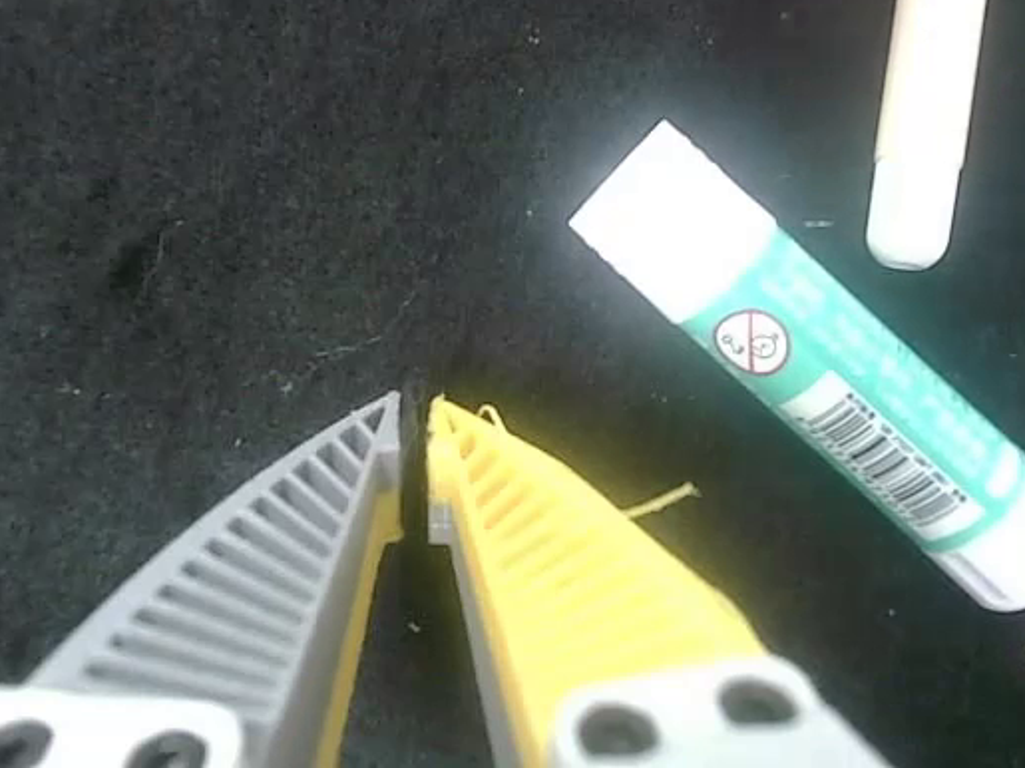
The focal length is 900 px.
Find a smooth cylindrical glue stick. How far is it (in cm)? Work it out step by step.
Position in the image: (834, 363)
Edges: (792, 429), (887, 327)
Apparent size = sqrt((887 - 792)**2 + (429 - 327)**2) = 139 px
Actual size ~ 1.8 cm
Distance from the camera = focal length * actual size / apparent size = 900 * 1.8 / 139 = 11.7 cm
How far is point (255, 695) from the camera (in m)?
0.080
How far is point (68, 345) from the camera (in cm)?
13.3
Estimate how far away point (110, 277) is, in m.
0.134
